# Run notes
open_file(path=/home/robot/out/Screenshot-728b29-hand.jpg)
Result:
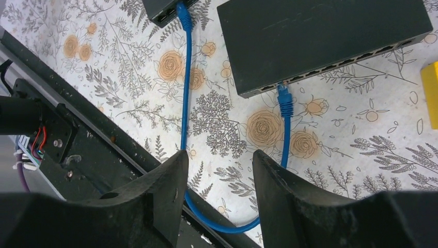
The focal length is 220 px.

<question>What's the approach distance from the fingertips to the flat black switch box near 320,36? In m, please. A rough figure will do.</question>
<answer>0.10 m.</answer>
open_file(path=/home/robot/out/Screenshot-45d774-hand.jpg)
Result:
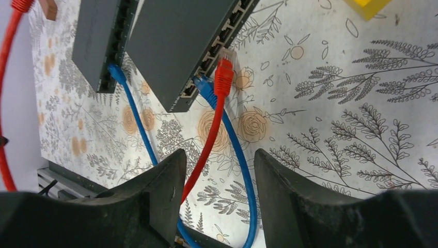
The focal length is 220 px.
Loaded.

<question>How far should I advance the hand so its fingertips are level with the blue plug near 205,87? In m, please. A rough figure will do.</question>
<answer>0.06 m.</answer>
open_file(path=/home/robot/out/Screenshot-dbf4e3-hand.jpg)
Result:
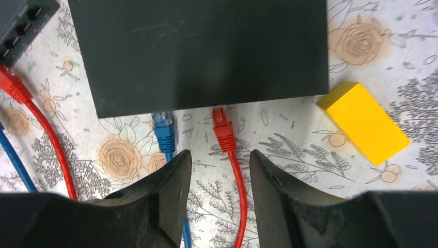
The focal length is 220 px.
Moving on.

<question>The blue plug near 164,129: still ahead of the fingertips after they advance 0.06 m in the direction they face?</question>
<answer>No.</answer>
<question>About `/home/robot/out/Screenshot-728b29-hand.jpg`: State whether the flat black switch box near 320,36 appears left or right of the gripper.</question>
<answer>Right.</answer>
